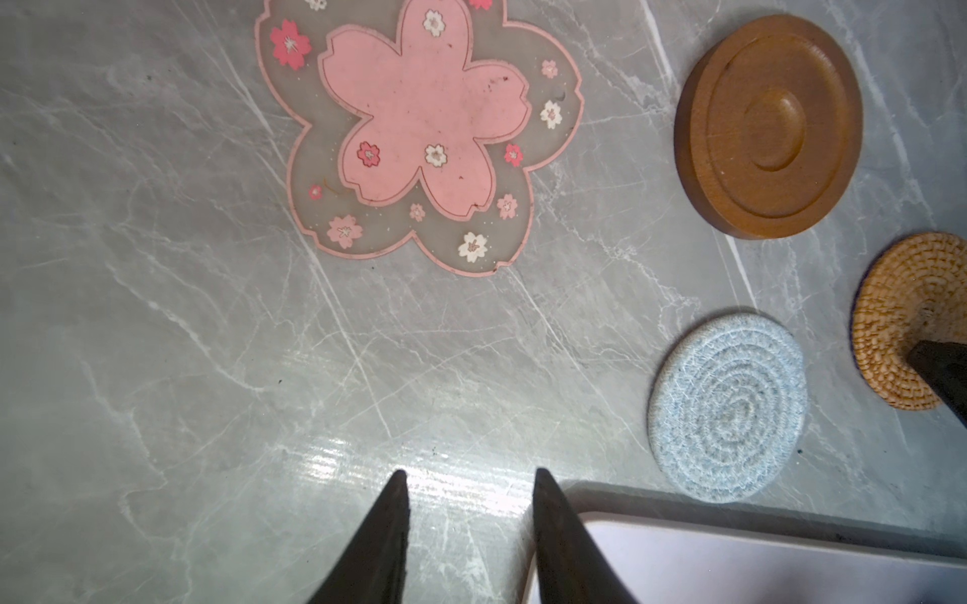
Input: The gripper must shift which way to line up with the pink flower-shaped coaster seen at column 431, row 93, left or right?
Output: left
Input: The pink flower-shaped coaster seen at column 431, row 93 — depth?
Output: 16.4 cm
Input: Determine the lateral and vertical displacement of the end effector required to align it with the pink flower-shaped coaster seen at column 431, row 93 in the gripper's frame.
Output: left 1.7 cm / up 9.6 cm
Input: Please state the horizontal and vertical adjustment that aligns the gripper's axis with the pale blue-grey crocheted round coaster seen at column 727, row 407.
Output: right 15.3 cm / down 5.8 cm
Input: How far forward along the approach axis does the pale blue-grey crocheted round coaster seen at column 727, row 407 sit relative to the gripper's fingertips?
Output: 8.8 cm
